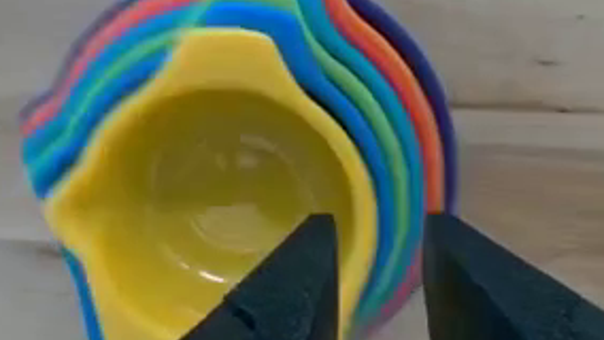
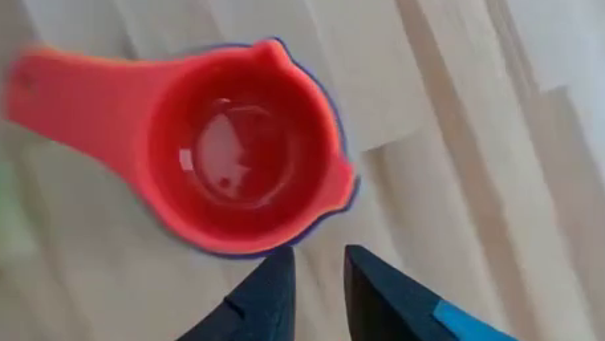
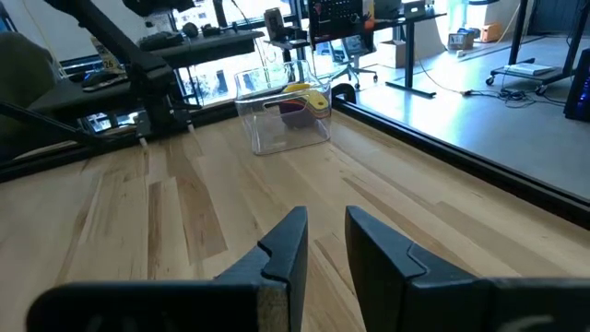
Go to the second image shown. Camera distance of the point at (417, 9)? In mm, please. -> approximately 231 mm
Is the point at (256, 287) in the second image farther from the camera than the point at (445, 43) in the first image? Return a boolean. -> false
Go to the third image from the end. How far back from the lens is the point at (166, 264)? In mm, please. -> approximately 138 mm
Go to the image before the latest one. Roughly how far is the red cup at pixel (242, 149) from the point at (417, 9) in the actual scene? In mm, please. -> approximately 117 mm
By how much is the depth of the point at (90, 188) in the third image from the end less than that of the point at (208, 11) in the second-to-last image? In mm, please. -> 95 mm
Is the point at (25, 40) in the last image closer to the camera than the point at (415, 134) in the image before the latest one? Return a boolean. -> false
